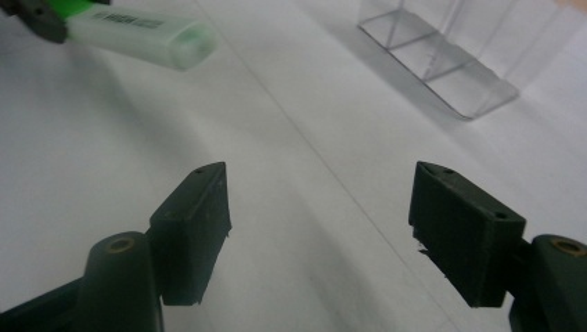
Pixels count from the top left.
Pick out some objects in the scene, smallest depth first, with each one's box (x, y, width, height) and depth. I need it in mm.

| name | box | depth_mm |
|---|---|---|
| clear plastic container | [65, 4, 151, 67] | 122 |
| clear plastic container | [359, 0, 227, 119] | 217 |

